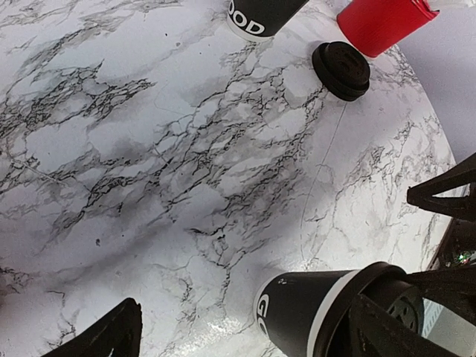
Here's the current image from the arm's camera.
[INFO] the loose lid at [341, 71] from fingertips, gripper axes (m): 0.12 to the right, 0.10 up, 0.25 forward
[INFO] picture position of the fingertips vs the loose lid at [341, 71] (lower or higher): lower
